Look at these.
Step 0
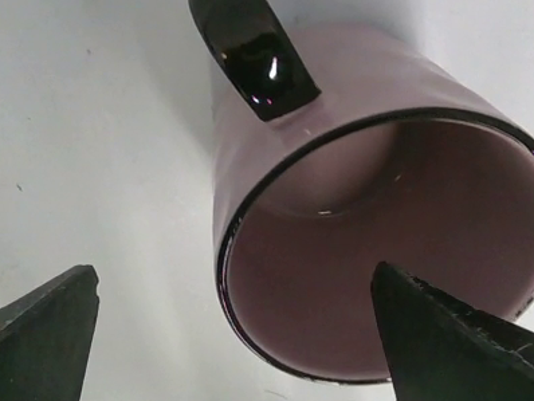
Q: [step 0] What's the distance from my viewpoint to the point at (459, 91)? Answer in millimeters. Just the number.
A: 127
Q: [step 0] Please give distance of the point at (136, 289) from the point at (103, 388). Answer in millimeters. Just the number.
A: 75
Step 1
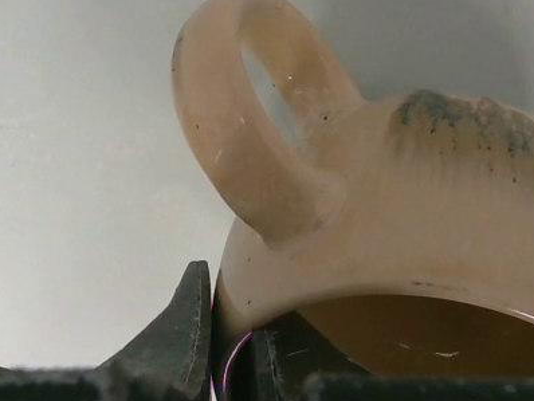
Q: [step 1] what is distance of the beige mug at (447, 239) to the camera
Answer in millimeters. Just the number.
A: 90
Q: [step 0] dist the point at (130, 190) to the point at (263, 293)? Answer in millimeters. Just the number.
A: 78
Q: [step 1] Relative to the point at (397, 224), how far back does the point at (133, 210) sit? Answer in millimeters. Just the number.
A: 88
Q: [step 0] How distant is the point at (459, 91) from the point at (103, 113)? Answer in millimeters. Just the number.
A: 124
